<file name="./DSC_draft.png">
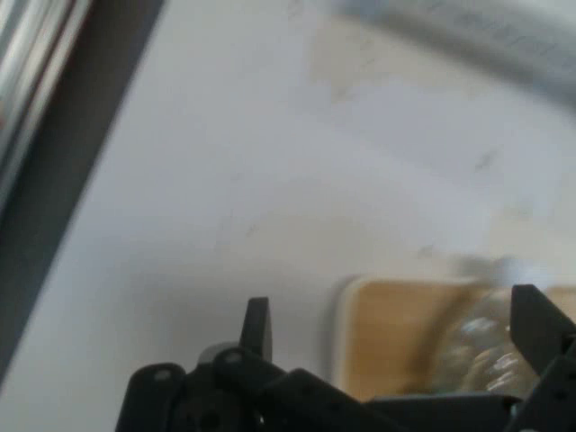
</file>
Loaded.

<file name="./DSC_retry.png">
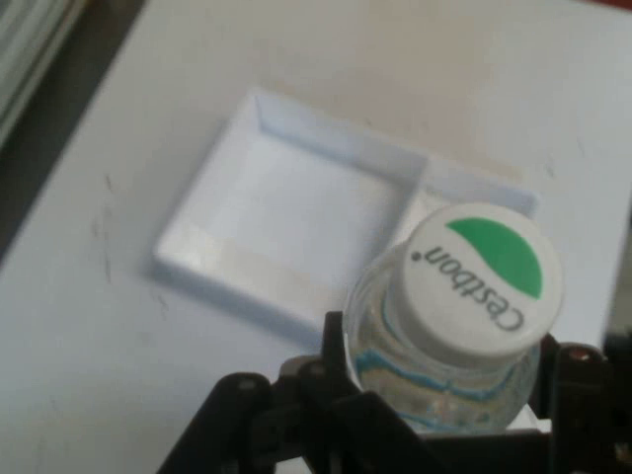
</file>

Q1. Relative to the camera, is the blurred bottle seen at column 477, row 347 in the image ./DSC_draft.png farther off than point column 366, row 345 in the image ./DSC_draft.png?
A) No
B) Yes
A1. A

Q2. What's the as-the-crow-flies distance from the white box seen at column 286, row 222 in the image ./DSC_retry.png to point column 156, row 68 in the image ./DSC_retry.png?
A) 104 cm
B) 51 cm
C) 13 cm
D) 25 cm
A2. D

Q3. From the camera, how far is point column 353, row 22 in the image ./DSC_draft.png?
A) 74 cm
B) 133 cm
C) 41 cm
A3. C

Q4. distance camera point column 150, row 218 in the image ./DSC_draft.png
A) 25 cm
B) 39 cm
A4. B

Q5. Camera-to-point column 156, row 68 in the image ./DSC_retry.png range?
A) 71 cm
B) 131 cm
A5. A

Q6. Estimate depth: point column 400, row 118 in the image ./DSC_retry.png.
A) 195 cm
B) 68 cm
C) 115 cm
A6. B

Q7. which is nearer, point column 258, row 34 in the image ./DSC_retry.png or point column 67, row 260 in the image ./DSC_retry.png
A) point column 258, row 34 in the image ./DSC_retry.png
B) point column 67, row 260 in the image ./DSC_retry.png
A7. B

